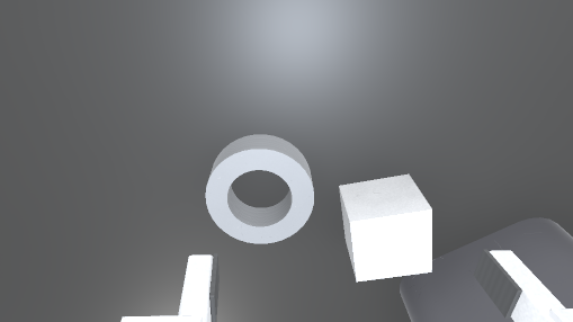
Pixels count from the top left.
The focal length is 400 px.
<question>Do I correct left or right to get aligned with point [484, 100]?
Options: right | left</question>
<answer>right</answer>
<question>Determine the left-right offset of the roll of tape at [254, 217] from the fingertips.
Options: right 2.2cm | left 2.2cm</question>
<answer>left 2.2cm</answer>
<question>Exercise: find the lateral displacement from the fingertips to the cube.
Options: left 3.7cm | right 3.7cm</question>
<answer>right 3.7cm</answer>
<question>Can you confirm point [57, 57] lies to the right of the end effector?
Options: Yes | No</question>
<answer>No</answer>
<question>With 4cm more along my pointing direction, would I still be short of the cube?
Options: No | Yes</question>
<answer>Yes</answer>
<question>In its own camera frame, must the tool tip rise or drop to point straight at point [484, 100]?
Options: up | down</question>
<answer>up</answer>
<question>How far are the tips of the gripper jaws from point [318, 244]?
Options: 12.5cm | 20.6cm | 33.8cm</question>
<answer>12.5cm</answer>
